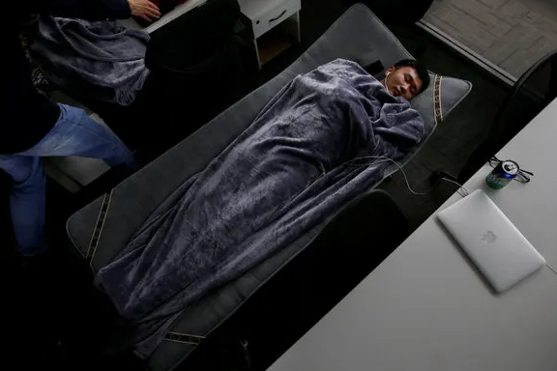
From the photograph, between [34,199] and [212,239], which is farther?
[34,199]

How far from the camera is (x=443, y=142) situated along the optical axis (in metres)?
2.14

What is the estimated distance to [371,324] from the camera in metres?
1.14

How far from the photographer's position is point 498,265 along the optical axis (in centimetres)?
117

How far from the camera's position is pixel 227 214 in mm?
1482

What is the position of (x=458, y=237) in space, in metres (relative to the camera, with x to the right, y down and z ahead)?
(0.59, 0.17, 1.22)

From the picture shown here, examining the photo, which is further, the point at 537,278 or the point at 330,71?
the point at 330,71

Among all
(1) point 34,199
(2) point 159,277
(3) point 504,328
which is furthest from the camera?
(1) point 34,199

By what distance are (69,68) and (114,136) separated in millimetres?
347

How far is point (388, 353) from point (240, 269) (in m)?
0.61

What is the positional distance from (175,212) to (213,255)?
26 centimetres

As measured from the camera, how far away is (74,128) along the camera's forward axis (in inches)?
61.4

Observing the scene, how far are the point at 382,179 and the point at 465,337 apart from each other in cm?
73

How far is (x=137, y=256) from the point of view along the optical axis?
1495mm

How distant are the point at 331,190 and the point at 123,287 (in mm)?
903

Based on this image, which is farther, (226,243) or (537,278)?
(226,243)

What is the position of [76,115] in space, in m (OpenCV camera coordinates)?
(-0.84, -0.29, 1.57)

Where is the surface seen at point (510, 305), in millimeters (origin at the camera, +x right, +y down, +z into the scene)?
(703, 365, 1143)

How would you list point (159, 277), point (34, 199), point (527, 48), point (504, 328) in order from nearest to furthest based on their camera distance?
point (504, 328) → point (159, 277) → point (34, 199) → point (527, 48)

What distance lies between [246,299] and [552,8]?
230 cm

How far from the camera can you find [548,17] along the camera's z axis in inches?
86.9

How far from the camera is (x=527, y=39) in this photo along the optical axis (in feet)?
7.41

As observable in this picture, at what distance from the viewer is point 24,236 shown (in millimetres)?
1821
